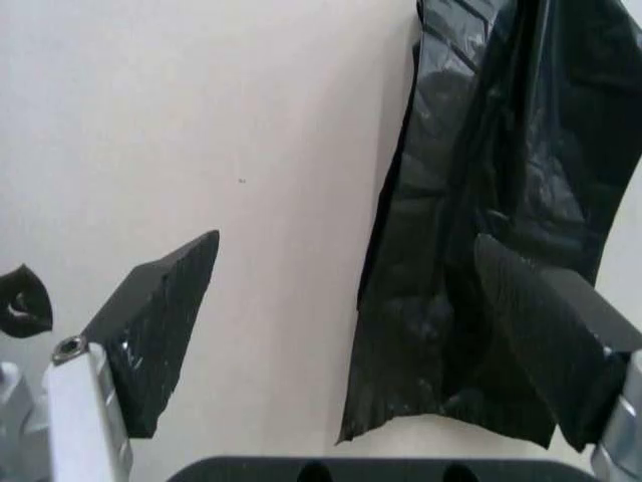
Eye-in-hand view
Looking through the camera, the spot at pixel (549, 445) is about 42.3 cm away.
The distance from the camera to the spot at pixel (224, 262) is 38.9 cm.
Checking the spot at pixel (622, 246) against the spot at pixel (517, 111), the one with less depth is the spot at pixel (517, 111).
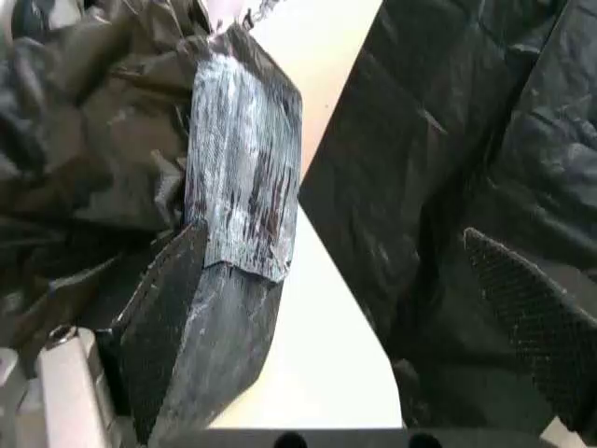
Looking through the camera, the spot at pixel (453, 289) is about 31.2 cm away.
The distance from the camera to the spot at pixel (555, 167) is 26.4 cm.
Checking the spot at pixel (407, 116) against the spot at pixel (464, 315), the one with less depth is the spot at pixel (464, 315).
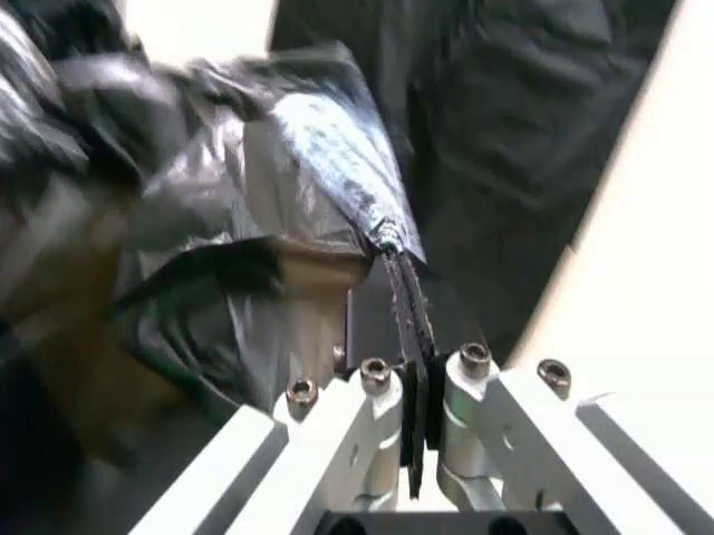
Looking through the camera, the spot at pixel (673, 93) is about 27.6 cm away.
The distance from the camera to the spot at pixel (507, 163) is 30.9 cm.
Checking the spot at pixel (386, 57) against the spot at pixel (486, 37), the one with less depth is the spot at pixel (486, 37).
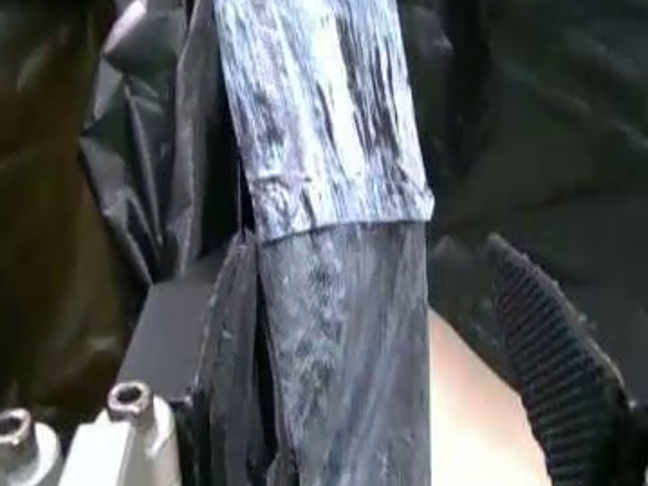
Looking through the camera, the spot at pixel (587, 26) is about 32.1 cm away.
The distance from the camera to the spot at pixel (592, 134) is 32.2 cm.
